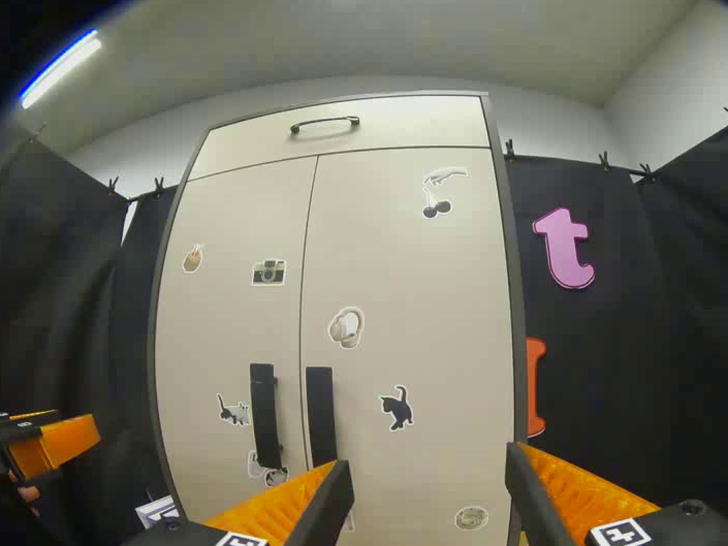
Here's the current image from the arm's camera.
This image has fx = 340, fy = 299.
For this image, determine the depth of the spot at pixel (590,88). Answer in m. 1.59 m
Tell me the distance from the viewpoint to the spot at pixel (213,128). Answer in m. 0.60 m
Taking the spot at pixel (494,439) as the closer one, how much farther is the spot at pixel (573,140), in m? 1.28 m
